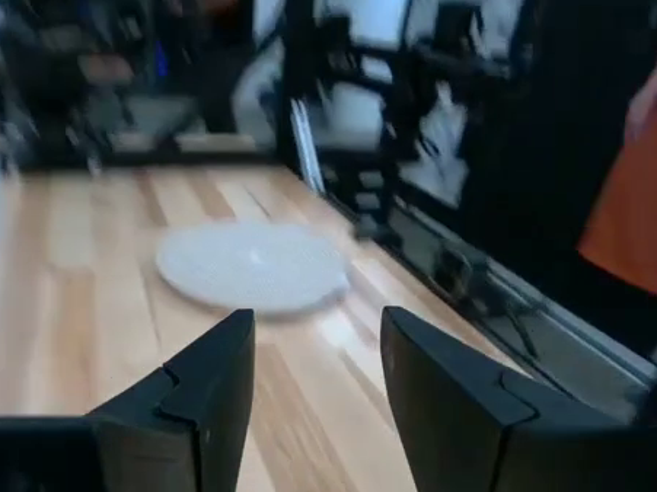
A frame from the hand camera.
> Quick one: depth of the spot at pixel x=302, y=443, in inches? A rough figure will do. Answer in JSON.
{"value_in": 12}
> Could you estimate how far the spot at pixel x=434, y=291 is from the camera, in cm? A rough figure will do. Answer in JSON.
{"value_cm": 49}
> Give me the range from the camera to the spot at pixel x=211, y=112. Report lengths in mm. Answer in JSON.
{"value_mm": 747}
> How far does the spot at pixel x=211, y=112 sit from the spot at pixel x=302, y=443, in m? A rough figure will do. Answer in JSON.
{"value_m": 0.59}
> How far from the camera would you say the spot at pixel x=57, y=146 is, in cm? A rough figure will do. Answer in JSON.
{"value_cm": 64}
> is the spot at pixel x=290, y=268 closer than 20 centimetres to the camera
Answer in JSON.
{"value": false}
